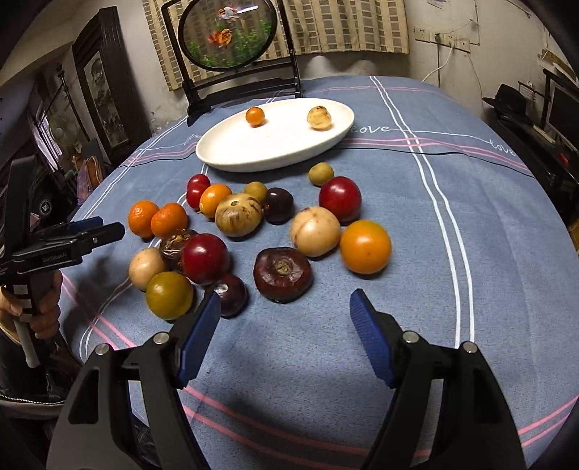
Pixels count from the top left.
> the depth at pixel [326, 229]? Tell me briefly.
Depth: 16.3 cm.
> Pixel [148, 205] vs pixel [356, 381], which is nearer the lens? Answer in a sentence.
The closer one is pixel [356, 381].
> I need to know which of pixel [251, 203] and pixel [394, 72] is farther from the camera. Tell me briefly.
Probably pixel [394, 72].
